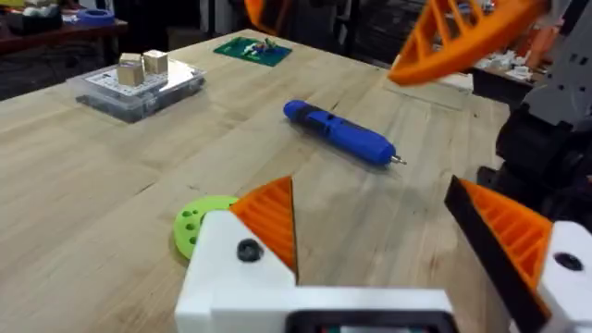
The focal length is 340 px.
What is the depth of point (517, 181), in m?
0.41
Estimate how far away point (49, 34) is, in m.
1.17
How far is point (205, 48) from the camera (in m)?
0.81
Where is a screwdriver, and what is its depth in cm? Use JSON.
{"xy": [341, 132], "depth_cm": 50.7}
